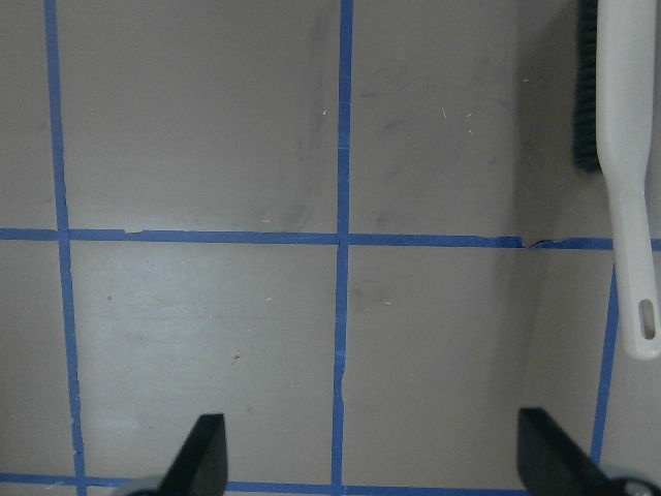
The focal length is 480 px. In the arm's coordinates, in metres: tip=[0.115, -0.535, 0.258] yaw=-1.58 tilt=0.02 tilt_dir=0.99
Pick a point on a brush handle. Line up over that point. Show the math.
Brush handle: at (634, 266)
Where the gripper would land: (354, 287)
Offset right in the image ≈ 0.197 m
Offset up in the image ≈ 0.026 m
Image right, in the arm's axes = (cos(yaw), sin(yaw)) = (cos(-1.58), sin(-1.58)) = (-0.009, -1.000)
Image up, in the arm's axes = (-sin(yaw), cos(yaw)) = (1.000, -0.009)
Move = offset right × image right + offset up × image up = 0.197 × (-0.009, -1.000) + 0.026 × (1.000, -0.009) = (0.024, -0.197) m
Goal = tip + move = (0.115, -0.535) + (0.024, -0.197) = (0.139, -0.732) m
Distance to move = √(0.024² + (-0.197)²) = 0.198 m
Lined up already (within 0.02 m)? 0.198 ≥ 0.02, so no
